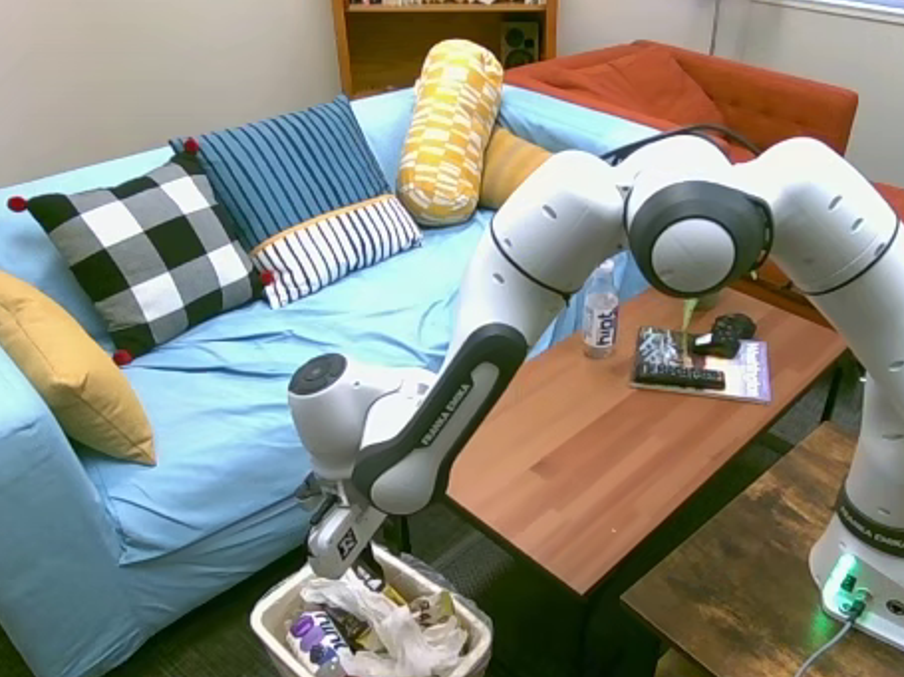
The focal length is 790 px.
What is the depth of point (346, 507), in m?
0.944
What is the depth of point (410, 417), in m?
0.840
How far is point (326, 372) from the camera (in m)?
0.861
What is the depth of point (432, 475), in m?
0.813
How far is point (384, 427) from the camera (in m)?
0.836
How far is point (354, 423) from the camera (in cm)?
87.8
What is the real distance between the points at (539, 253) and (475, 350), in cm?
11.1
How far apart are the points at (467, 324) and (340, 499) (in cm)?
30.3
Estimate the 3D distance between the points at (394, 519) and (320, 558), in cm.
14.6
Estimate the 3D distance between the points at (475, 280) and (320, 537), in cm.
36.8
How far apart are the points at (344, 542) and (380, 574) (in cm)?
12.4
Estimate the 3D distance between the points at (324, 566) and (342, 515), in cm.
6.3
